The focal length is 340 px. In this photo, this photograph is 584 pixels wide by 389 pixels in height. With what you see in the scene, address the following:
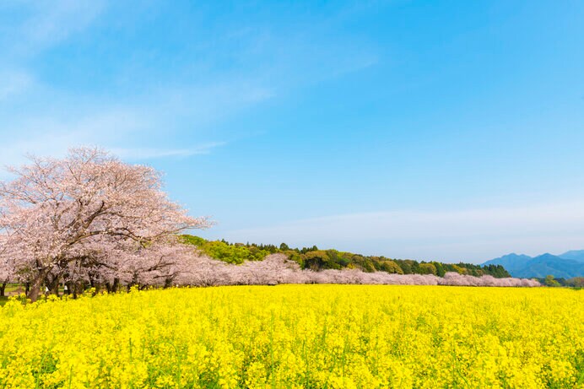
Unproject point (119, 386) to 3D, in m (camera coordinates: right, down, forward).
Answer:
(-2.58, 2.86, 5.07)

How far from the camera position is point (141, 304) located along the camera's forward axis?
12641 mm

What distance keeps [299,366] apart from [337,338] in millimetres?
1630

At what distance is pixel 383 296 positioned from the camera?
1889cm

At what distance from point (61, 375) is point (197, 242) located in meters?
70.3

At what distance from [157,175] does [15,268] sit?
1275 centimetres

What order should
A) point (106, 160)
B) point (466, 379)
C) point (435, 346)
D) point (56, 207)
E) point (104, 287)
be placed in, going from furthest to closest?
point (104, 287)
point (106, 160)
point (56, 207)
point (435, 346)
point (466, 379)

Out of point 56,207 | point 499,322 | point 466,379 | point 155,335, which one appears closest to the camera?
point 466,379

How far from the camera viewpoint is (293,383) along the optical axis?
4.94 m

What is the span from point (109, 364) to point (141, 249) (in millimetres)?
28268

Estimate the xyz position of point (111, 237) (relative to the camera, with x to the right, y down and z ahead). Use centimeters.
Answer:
(-1468, 351, 2764)

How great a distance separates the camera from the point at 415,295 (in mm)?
19781

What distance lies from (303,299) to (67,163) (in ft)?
69.6

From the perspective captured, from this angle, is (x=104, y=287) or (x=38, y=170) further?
(x=104, y=287)

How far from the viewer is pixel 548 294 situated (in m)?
26.0

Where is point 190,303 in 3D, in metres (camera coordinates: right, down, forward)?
(-3.86, 4.13, 12.88)

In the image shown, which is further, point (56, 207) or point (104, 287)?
point (104, 287)

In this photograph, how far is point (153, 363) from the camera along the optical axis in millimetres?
5852

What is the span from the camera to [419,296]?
19.2 meters

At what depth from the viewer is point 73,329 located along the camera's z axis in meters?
7.93

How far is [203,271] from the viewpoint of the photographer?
52062mm

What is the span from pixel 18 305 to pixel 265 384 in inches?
420

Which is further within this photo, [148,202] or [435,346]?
[148,202]
